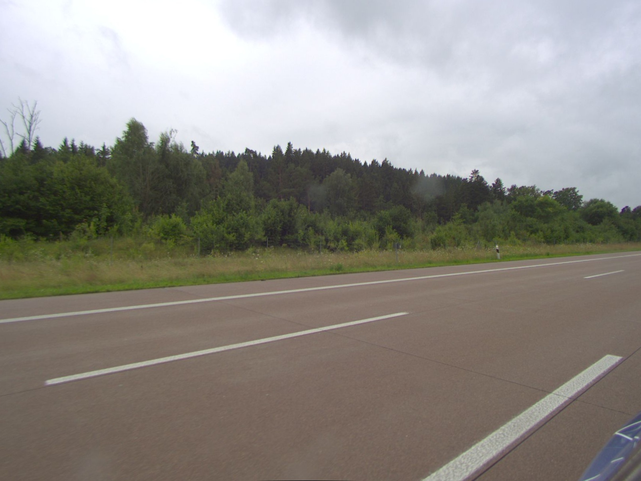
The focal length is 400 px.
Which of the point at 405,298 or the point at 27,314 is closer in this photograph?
the point at 27,314

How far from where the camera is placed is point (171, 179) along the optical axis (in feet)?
144

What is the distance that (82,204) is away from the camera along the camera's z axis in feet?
102

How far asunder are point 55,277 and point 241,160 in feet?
167

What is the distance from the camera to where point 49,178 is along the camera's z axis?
30.1 metres

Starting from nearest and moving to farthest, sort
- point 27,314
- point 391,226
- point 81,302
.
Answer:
1. point 27,314
2. point 81,302
3. point 391,226

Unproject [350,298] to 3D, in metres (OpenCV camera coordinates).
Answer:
(0.73, 1.34, 9.73)

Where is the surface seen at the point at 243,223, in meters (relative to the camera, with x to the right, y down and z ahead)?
(-6.66, -1.37, 34.15)

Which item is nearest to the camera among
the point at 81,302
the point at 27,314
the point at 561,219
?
the point at 27,314

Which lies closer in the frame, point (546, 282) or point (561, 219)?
point (546, 282)

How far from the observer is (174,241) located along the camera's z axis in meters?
30.5

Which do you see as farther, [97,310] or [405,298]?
[405,298]

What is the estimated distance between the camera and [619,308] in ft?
28.4

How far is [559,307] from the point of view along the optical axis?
8.75m

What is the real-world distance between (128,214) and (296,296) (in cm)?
2722

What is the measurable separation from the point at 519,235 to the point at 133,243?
69499 mm

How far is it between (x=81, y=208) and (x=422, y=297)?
3077 centimetres

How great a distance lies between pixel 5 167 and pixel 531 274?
116 feet

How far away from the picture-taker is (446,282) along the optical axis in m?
13.2

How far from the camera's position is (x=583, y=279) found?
14553 mm

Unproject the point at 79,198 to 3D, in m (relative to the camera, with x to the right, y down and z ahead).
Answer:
(-19.08, -3.20, 30.87)

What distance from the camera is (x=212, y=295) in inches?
392

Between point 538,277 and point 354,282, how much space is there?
23.9ft
